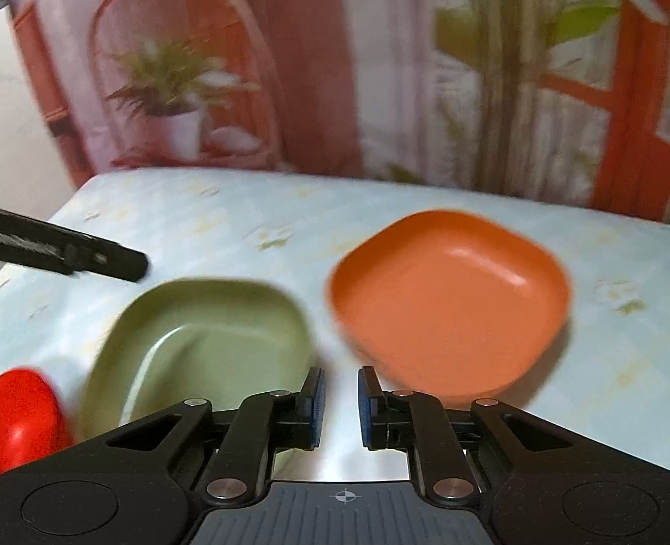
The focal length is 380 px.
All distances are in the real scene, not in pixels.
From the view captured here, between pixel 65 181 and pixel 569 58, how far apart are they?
1192 mm

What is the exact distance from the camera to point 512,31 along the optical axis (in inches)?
11.17

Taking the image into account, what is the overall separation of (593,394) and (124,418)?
300mm

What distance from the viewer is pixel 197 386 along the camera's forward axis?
234mm

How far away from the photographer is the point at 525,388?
202 mm

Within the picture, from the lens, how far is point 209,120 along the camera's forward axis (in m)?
0.519

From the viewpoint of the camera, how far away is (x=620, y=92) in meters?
0.264

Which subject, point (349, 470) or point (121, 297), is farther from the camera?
point (121, 297)

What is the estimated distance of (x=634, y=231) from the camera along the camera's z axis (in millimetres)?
291

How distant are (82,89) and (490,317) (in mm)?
789

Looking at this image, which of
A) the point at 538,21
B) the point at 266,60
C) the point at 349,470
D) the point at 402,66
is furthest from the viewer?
the point at 266,60

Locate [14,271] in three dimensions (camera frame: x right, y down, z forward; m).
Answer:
(-0.441, -0.006, 0.396)

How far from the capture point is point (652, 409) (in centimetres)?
16.8

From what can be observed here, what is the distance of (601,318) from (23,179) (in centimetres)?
125.6

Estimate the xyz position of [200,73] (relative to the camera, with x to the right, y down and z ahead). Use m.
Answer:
(-0.188, -0.278, 0.466)

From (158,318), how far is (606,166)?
43.5cm

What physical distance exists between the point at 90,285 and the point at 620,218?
544 mm

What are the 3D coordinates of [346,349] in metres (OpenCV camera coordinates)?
(0.007, 0.049, 0.246)

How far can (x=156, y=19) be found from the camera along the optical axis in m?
0.421

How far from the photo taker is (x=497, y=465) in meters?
0.061

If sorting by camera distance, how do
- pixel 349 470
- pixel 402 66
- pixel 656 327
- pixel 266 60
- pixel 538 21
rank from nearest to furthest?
pixel 349 470 < pixel 656 327 < pixel 538 21 < pixel 402 66 < pixel 266 60

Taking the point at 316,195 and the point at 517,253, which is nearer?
the point at 517,253

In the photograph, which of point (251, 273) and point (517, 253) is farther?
point (251, 273)
